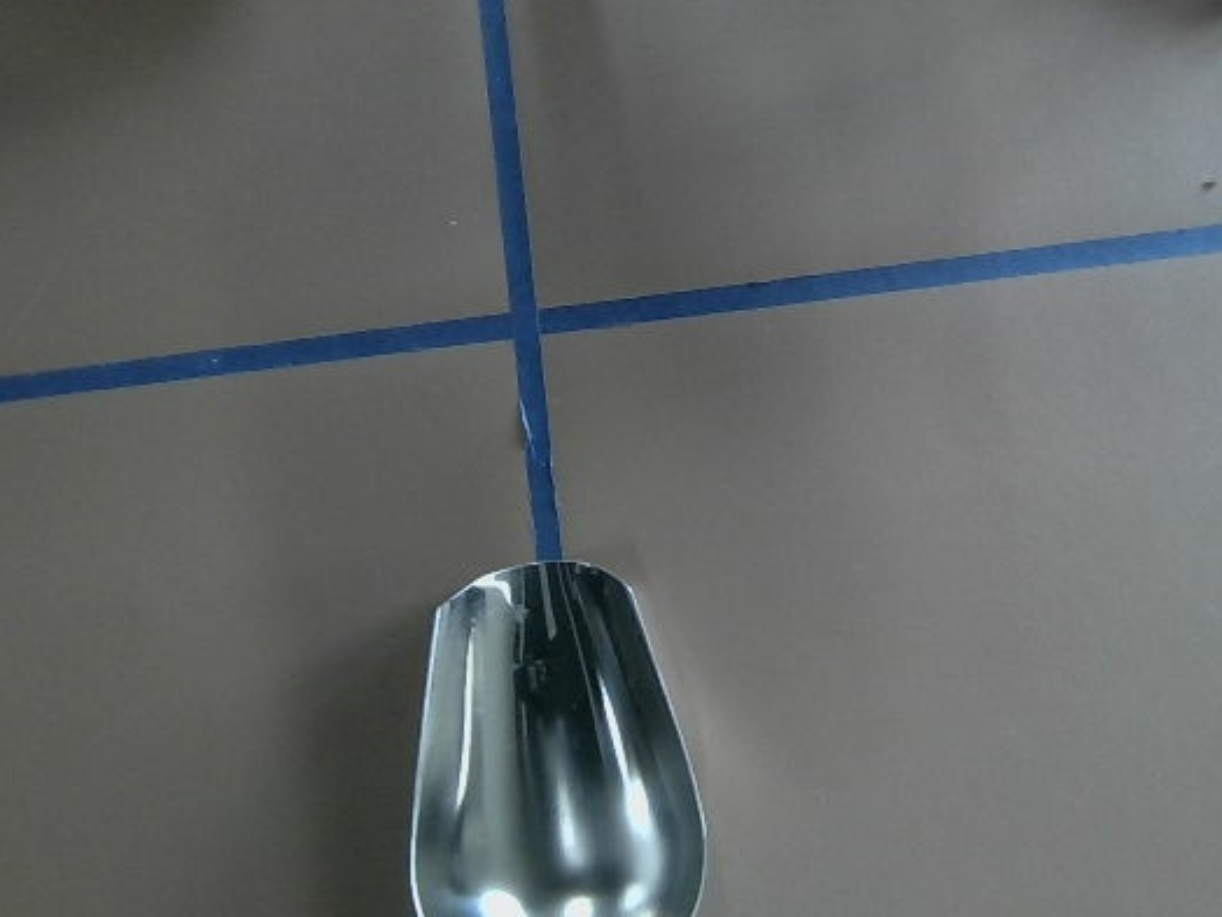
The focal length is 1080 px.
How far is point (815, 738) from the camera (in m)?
0.39
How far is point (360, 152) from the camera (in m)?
0.41
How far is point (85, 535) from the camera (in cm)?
40.4
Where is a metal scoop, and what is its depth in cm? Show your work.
Pixel: (558, 838)
Edges: (413, 803), (698, 803)
Size in the image = 698 − 413 = 285 px
Actual size ≈ 9.5 cm
Distance from the camera = focal length × actual size ÷ size in the image = 1080 × 9.5 ÷ 285 = 36.0 cm
